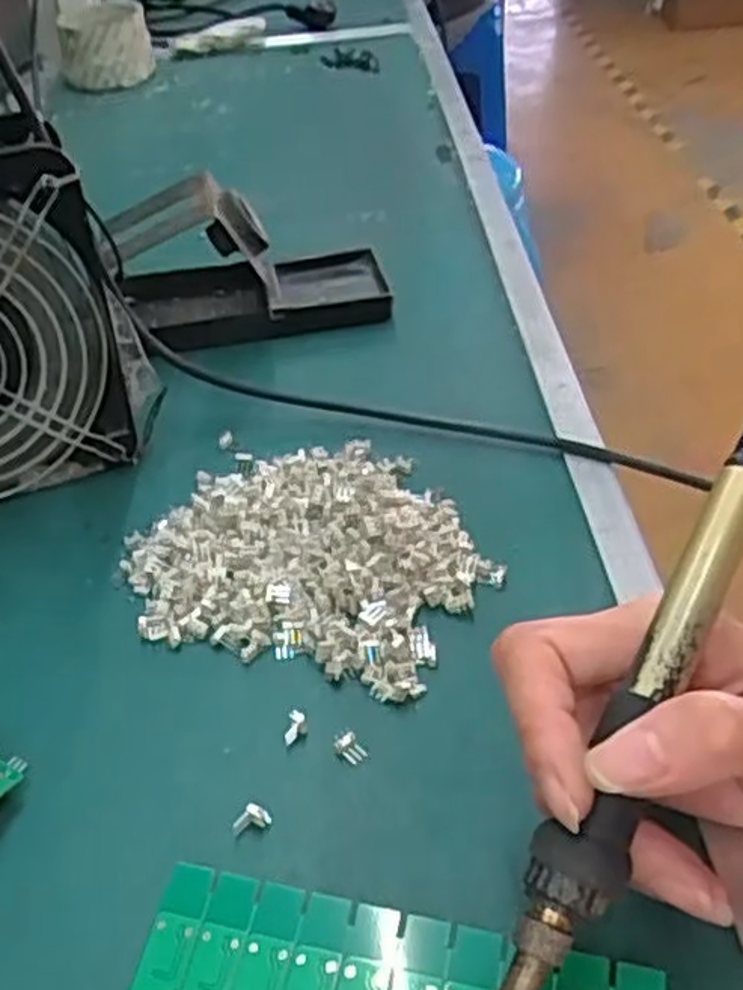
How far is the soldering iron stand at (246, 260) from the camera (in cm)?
53.6
